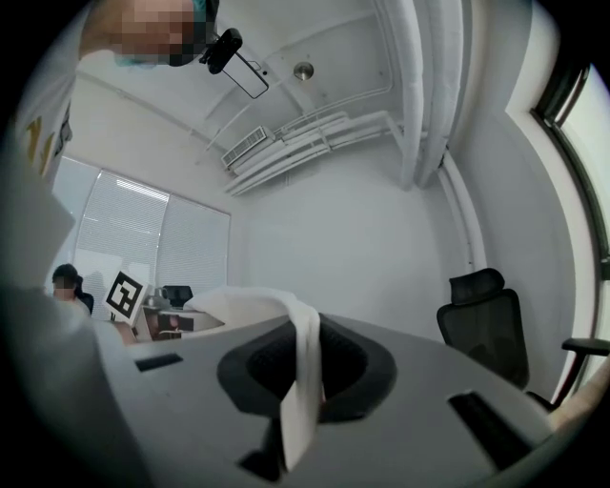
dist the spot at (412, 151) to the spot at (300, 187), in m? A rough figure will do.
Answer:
1.69 m
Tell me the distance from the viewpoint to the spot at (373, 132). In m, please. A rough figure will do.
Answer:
1.50 m
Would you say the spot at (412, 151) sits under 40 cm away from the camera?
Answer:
no
